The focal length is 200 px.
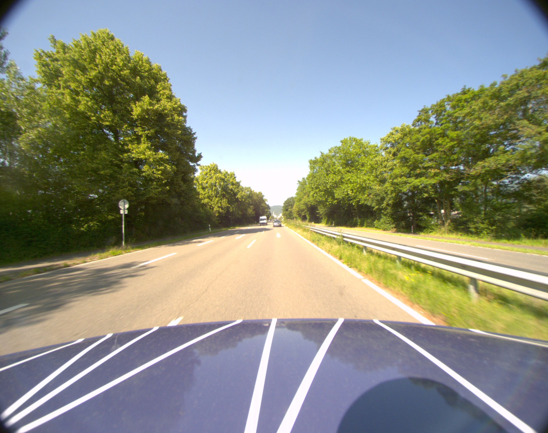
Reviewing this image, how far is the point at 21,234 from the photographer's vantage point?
10.2 m

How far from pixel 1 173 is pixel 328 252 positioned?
621 inches

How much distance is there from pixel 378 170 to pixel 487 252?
2151 cm

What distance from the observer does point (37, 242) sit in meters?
10.9

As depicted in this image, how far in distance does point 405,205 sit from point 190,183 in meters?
30.7

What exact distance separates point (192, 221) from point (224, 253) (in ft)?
75.2

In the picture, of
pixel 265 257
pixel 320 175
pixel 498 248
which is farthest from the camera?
pixel 320 175

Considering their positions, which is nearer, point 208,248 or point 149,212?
point 208,248

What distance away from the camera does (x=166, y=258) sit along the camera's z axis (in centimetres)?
965

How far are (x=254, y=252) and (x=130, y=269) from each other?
5138 millimetres

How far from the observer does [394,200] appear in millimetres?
25232

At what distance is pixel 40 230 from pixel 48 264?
351 centimetres

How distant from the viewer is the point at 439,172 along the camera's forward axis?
56.0ft

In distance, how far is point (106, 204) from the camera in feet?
46.9

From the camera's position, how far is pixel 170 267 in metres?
7.51

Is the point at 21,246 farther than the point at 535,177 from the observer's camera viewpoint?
No

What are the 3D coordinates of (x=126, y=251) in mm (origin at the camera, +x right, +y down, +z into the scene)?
(-8800, 2078, 11807)

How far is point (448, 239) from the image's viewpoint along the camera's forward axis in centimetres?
1784

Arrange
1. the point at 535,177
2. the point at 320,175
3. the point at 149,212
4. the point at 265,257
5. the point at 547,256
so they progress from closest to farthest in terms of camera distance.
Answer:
the point at 265,257, the point at 547,256, the point at 535,177, the point at 149,212, the point at 320,175

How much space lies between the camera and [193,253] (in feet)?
34.8

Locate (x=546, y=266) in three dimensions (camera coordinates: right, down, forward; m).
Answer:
(10.51, 1.92, 7.51)

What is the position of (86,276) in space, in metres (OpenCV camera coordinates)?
(-6.58, 2.11, 6.91)

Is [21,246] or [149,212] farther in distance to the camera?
[149,212]
